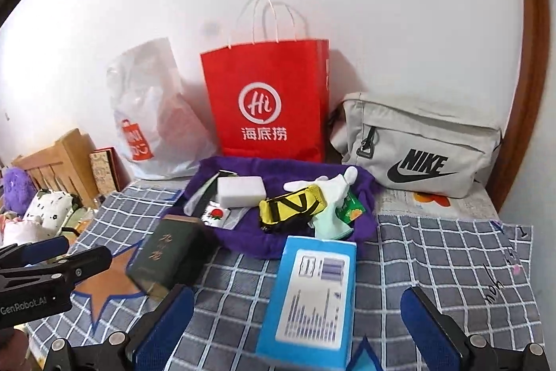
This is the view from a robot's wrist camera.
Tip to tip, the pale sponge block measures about 8.2 cm.
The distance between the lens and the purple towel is 34.3 cm.
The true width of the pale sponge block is 5.4 cm.
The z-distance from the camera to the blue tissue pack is 22.7 cm.
